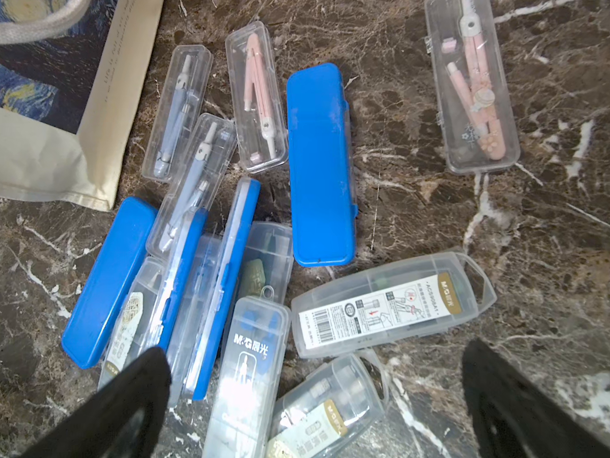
Q1. How far must the arm move sideways so the gripper is aligned with the canvas bag at (x=6, y=32)? Round it. Reply in plain English.
A1. My estimate is 20 cm left.

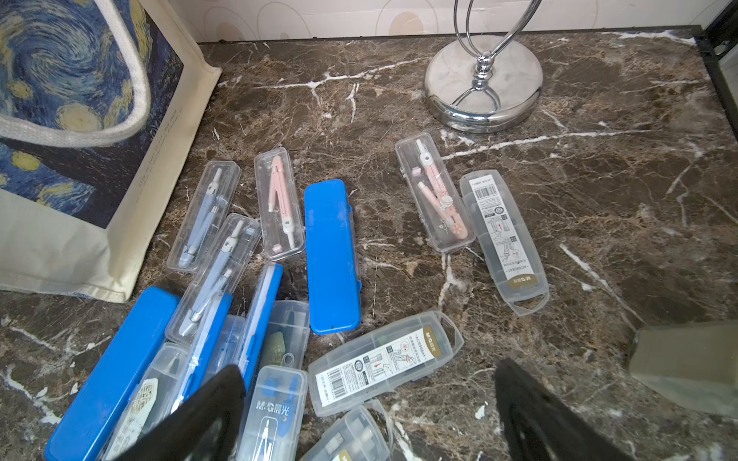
Q2. How far must the arm move sideways so the gripper is aligned with the canvas bag at (x=108, y=80)? Round it. Reply in plain English.
A2. My estimate is 26 cm left.

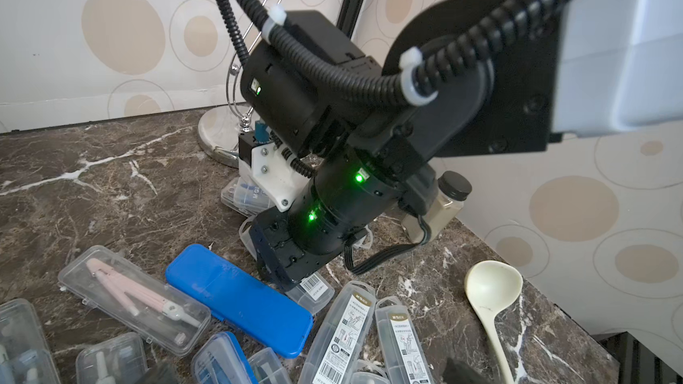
Q3. How far must the arm move sideways so the gripper is aligned with the smooth opaque blue plastic case at (x=243, y=302)? Round it. Reply in plain English.
A3. My estimate is 7 cm left.

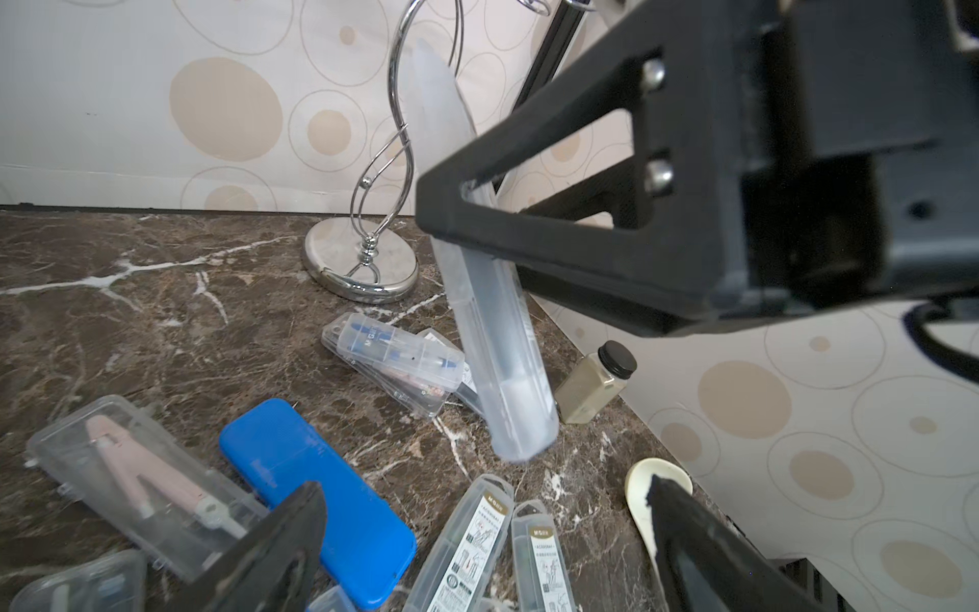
Q4. How far must the arm move sideways so the gripper is aligned with the smooth opaque blue plastic case at (x=273, y=447)? Round it. Reply in plain English.
A4. My estimate is 15 cm left.

